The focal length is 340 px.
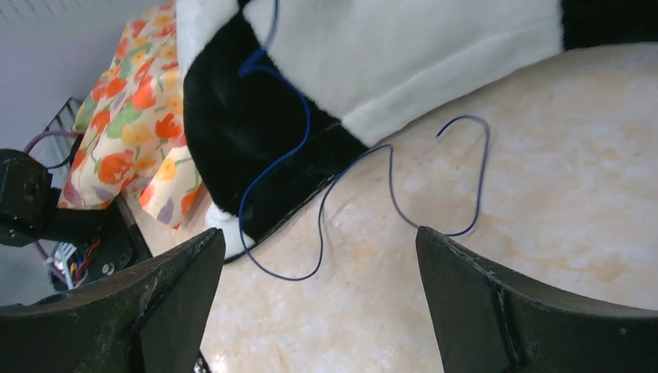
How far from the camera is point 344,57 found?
0.203 m

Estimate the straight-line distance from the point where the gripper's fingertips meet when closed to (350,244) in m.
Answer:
0.138

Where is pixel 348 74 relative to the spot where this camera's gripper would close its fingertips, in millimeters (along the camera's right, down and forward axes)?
(16, -93, 65)

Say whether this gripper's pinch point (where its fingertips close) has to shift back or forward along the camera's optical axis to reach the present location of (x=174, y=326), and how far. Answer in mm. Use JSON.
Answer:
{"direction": "back", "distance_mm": 49}

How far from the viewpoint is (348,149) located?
10.99 inches

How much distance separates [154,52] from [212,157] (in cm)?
24.4

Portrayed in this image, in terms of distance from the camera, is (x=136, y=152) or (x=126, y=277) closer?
(x=126, y=277)

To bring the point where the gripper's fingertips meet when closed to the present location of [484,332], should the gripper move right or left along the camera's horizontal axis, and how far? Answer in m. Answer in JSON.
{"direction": "right", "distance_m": 0.045}

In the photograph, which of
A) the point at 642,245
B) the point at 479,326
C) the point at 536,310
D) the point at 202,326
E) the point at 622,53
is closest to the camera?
the point at 536,310

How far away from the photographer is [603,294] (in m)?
0.200

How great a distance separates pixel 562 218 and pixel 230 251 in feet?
0.881

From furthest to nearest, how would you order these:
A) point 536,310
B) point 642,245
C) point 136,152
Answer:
point 136,152 > point 642,245 > point 536,310

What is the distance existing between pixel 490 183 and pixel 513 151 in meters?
0.029

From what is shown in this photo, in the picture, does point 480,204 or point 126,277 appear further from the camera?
point 480,204

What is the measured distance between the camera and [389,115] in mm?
249

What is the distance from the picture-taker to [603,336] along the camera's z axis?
5.0 centimetres

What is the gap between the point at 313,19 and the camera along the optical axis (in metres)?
0.187

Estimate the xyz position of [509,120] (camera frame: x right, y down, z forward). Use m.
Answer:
(0.138, -0.052, 0.256)

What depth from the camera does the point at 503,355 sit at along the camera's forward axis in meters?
0.078

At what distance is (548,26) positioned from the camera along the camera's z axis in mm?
185

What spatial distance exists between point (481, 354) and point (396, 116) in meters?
0.189

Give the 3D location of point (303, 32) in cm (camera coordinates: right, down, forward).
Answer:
(-1.5, -9.0, 19.3)

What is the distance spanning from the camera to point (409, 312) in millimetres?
246

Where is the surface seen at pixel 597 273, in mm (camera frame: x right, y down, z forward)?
(165, 52, 205)
